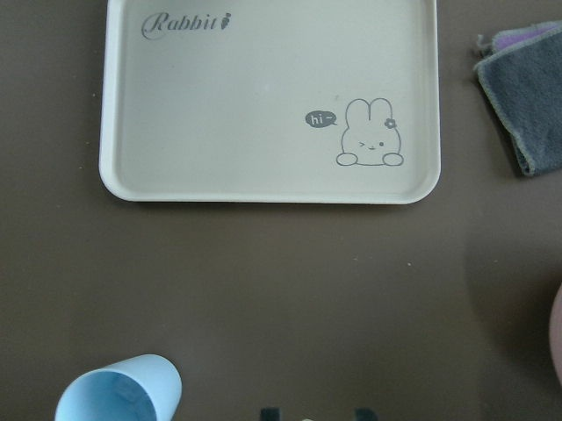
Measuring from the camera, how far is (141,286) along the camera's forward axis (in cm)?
37.3

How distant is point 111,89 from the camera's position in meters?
0.385

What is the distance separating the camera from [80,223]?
1.254 ft

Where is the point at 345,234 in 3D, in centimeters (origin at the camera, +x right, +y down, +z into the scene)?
(5.7, 2.3, 36.5)

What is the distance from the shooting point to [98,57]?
39.7 centimetres

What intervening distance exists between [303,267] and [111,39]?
0.929ft

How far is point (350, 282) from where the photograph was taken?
36.1cm

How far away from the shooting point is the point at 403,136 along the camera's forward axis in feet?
1.212

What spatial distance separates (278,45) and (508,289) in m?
0.304

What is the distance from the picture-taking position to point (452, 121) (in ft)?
1.211

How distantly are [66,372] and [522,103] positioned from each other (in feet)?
1.559

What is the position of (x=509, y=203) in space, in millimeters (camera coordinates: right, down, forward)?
(201, -5, 359)

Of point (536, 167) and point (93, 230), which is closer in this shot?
point (536, 167)

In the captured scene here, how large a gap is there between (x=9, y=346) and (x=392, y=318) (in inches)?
13.87

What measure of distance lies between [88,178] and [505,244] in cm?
38.6

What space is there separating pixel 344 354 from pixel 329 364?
0.051 feet

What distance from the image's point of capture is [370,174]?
368 mm

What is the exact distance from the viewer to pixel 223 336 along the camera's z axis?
1.193ft

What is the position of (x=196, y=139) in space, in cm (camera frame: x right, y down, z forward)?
(-8.1, -6.6, 38.2)

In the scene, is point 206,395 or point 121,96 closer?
point 206,395
